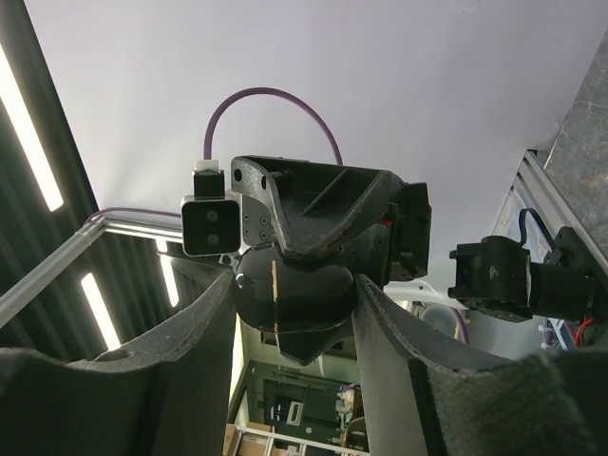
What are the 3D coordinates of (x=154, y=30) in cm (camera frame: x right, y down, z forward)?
(-26.0, -34.8, 64.6)

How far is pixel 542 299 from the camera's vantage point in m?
0.411

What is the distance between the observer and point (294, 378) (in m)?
4.403

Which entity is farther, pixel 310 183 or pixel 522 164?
pixel 522 164

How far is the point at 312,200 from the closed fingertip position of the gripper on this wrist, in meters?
0.053

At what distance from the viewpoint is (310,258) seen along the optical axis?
0.134 meters

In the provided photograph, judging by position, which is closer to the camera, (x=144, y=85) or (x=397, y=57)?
(x=397, y=57)

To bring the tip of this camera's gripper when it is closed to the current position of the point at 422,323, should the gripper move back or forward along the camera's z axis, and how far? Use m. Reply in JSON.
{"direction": "back", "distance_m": 0.056}

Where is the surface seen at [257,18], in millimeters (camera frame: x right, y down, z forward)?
(-73, -346, 606)

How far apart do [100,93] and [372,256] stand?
29.55 inches

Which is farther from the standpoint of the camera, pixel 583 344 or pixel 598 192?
pixel 598 192

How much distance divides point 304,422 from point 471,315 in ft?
12.985

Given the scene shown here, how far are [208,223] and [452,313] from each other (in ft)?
2.318

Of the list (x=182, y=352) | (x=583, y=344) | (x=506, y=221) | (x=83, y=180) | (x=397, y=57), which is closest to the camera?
(x=182, y=352)

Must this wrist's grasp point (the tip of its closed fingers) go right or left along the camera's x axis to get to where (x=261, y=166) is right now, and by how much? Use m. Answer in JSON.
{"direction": "left", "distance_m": 0.021}

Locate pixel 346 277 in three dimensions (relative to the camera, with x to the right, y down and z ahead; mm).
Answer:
(16, 18, 133)

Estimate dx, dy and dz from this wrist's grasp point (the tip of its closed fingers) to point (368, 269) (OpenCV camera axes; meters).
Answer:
(0.039, 0.002, 0.061)

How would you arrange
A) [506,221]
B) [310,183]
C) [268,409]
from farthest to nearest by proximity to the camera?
[268,409] > [506,221] > [310,183]

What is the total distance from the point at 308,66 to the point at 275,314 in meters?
0.601

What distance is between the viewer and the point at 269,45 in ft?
2.060

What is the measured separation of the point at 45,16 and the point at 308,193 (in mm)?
751

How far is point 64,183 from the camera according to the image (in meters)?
2.446

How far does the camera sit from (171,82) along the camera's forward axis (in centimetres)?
69.7

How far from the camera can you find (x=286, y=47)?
627 millimetres

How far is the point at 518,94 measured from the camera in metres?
0.601

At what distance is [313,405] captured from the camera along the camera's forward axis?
4284 mm

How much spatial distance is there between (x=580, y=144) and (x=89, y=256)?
3038 millimetres
